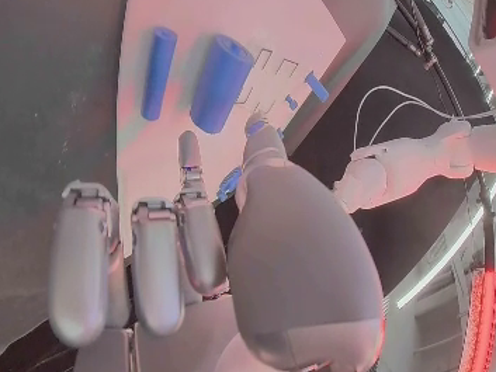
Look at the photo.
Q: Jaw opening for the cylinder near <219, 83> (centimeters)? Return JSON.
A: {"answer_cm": 3}
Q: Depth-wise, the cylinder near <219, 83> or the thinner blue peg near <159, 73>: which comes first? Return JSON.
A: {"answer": "thinner blue peg"}
